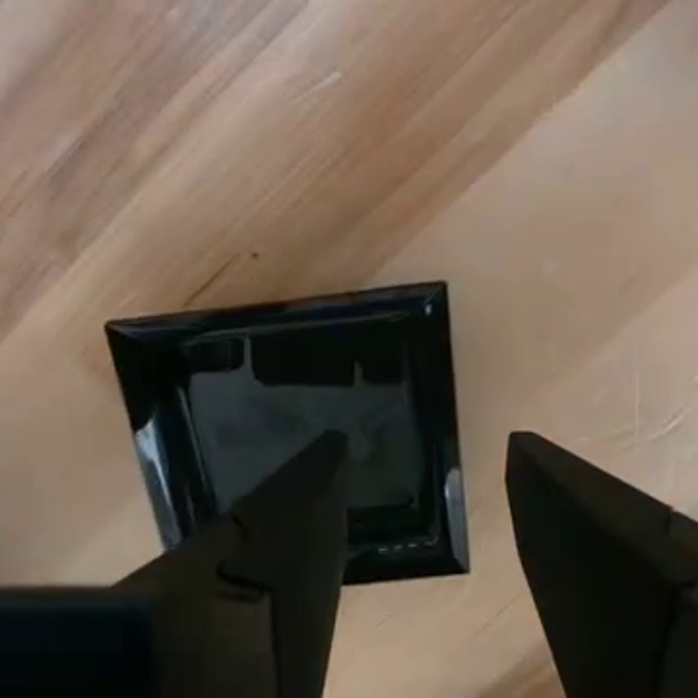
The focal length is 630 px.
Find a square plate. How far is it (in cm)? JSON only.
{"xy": [251, 377], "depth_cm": 12.2}
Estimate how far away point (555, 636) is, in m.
0.087
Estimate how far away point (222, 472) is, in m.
0.127
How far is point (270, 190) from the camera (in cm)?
12.0
